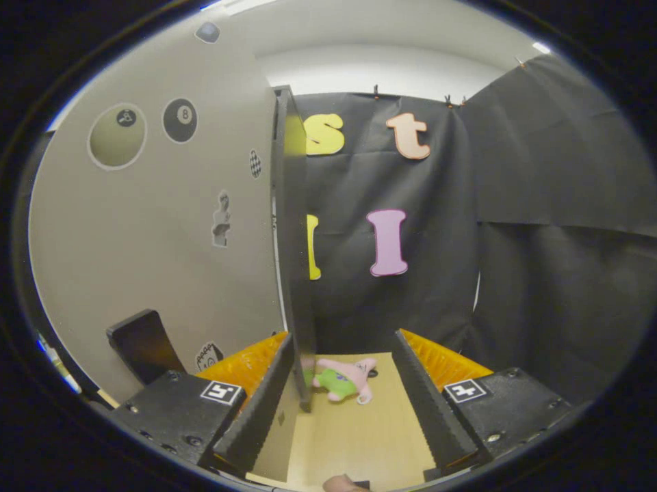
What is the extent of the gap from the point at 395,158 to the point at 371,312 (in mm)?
848

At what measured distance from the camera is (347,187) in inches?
38.43

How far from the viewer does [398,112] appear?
0.893 metres

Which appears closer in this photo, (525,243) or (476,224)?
(525,243)

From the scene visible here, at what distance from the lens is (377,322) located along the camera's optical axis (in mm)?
998

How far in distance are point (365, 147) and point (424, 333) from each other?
3.612 ft

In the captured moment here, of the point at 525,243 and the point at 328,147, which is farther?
the point at 328,147

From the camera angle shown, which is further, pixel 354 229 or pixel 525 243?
pixel 354 229

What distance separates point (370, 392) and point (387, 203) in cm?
89.0

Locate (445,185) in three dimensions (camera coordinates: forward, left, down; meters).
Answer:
(0.904, -0.550, -0.332)

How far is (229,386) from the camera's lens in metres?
0.067

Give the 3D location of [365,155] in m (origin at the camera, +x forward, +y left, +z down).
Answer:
(0.942, -0.170, -0.488)

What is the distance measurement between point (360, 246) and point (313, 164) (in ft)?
1.648

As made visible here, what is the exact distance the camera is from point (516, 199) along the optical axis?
593mm

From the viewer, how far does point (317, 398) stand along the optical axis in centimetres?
57.8

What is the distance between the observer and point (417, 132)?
89.5 cm

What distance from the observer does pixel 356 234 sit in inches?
38.81
